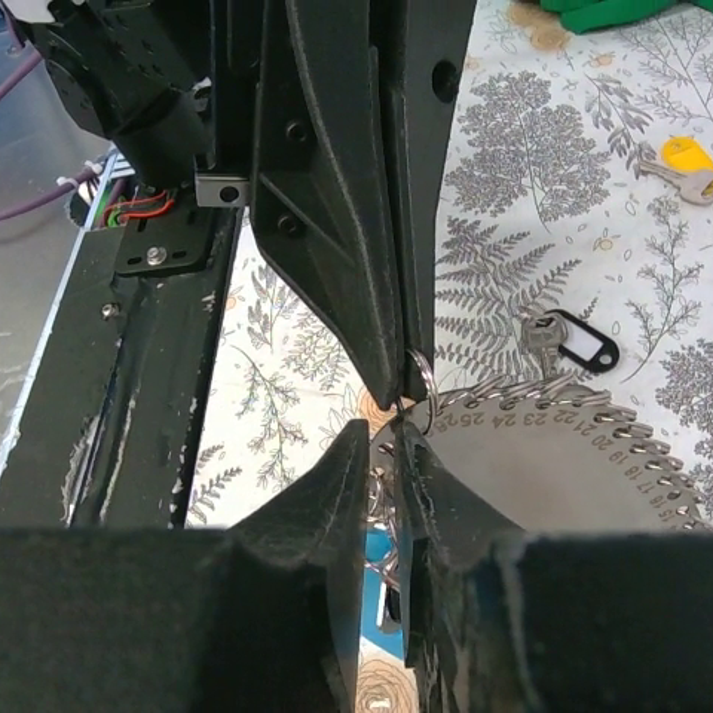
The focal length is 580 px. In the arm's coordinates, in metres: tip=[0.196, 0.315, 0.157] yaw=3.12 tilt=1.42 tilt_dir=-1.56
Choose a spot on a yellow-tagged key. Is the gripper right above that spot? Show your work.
Yellow-tagged key: pixel (684, 155)
Going straight down, the gripper lands at: (448, 563)
Error right in the image ≈ 0.164 m
Error up in the image ≈ 0.242 m
Image right, in the arm's axes = (cos(yaw), sin(yaw)) = (cos(3.12), sin(3.12)) = (-1.000, 0.022)
Image up, in the arm's axes = (-sin(yaw), cos(yaw)) = (-0.022, -1.000)
Move = error right × image right + error up × image up = 0.164 × (-1.000, 0.022) + 0.242 × (-0.022, -1.000) = (-0.169, -0.238) m
Goal = tip + move = (0.196, 0.315) + (-0.169, -0.238) = (0.027, 0.077) m
Length of the move = √((-0.169)² + (-0.238)²) = 0.292 m
Lined up (within 0.02 m)? 0.292 ≥ 0.02, so no
